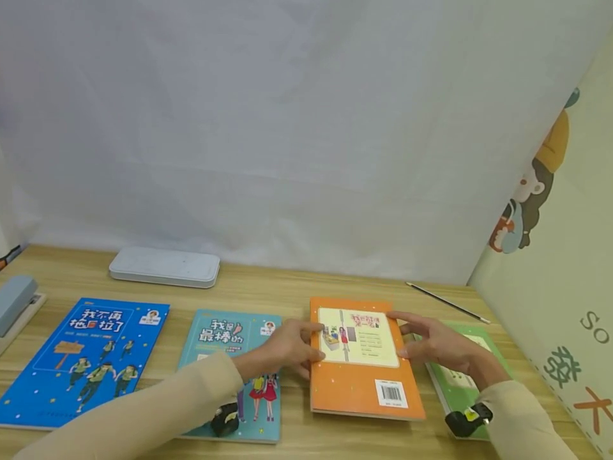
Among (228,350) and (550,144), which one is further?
(550,144)

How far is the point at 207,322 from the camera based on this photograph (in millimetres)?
552

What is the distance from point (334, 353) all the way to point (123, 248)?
480 millimetres

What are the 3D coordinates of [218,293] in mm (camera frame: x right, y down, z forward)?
(-174, 139, 626)

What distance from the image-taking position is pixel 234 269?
711 millimetres

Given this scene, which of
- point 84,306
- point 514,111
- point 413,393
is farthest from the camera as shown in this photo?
point 514,111

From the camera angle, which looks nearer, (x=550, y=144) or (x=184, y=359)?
(x=184, y=359)

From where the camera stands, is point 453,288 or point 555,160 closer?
point 555,160

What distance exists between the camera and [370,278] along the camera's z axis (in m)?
0.773

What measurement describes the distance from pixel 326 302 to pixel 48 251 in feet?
1.913

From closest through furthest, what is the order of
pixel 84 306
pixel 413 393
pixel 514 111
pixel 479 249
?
pixel 413 393
pixel 84 306
pixel 514 111
pixel 479 249

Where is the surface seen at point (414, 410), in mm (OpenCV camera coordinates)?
(148, 275, 457)

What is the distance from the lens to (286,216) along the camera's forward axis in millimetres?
690

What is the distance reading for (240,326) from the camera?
21.99 inches

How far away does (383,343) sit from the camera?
0.546 metres

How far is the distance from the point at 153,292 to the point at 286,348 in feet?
1.030

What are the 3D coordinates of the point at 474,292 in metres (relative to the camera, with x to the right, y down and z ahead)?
(0.397, 0.164, 0.801)

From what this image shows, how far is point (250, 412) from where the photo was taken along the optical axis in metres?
0.437

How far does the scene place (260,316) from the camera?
589mm

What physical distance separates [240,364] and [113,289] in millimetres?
345

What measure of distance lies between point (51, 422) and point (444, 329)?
0.550 m

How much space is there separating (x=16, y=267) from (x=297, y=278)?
56.5cm

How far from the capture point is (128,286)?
0.599m
